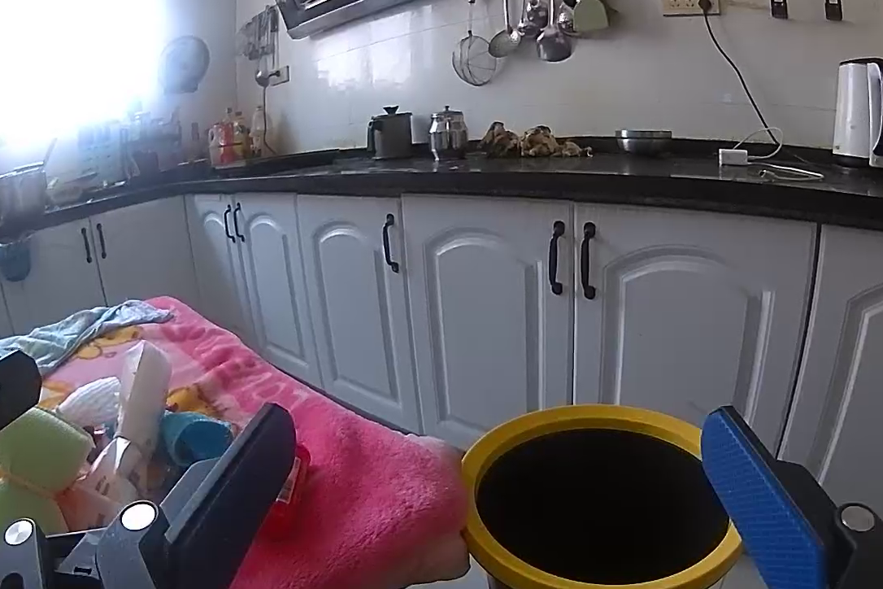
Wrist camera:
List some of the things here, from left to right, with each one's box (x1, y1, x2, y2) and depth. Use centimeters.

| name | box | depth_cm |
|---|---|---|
| silver metal teapot | [429, 105, 468, 161] | 130.5 |
| metal bowl | [615, 129, 672, 156] | 111.5 |

